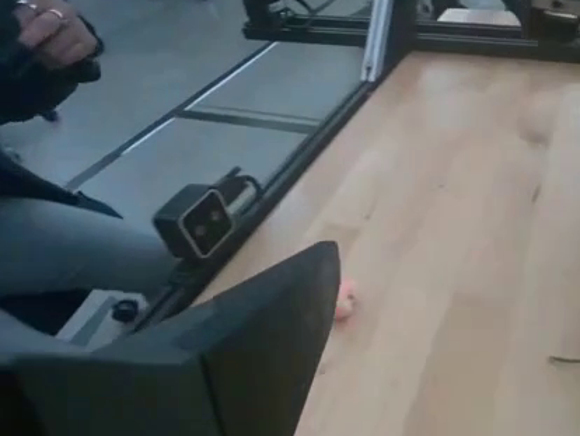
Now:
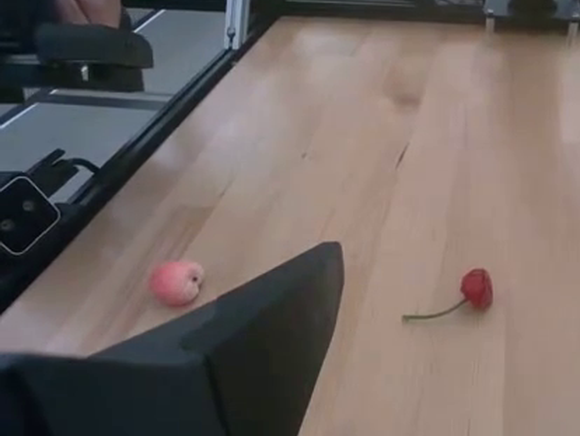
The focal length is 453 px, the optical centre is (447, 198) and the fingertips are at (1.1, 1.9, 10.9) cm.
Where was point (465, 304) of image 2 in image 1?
out of view
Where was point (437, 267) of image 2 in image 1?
out of view
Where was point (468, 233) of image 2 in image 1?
out of view
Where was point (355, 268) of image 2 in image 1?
[497, 302]
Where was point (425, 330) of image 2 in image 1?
[572, 373]
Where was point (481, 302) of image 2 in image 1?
out of view
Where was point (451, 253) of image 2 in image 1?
out of view
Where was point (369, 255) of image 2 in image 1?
[511, 292]
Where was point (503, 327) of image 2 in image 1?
out of view
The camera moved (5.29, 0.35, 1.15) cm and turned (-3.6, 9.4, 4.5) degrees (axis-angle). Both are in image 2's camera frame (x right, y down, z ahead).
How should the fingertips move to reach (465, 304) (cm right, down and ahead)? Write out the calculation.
Same point in image 1: out of view, so can't triangulate
Depth by eye ≈ 30.0 cm
Right of the camera = (x − centre x) × depth / focal length = (465 − 447) × 30.0 / 453 = 1.2 cm
Down from the camera = (y − centre y) × depth / focal length = (304 − 198) × 30.0 / 453 = 7.0 cm
Offset = (right, down, depth) − fingertips = (1.2, 7.0, 30.0) − (1.1, 1.9, 10.9) = (0.1, 5.1, 19.1) cm
Between the fingers? no
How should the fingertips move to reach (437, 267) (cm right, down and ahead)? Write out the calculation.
Same point in image 1: out of view, so can't triangulate
Depth by eye ≈ 32.2 cm
Right of the camera = (x − centre x) × depth / focal length = (437 − 447) × 32.2 / 453 = -0.7 cm
Down from the camera = (y − centre y) × depth / focal length = (267 − 198) × 32.2 / 453 = 4.9 cm
Offset = (right, down, depth) − fingertips = (-0.7, 4.9, 32.2) − (1.1, 1.9, 10.9) = (-1.8, 3.0, 21.3) cm
Between the fingers? no
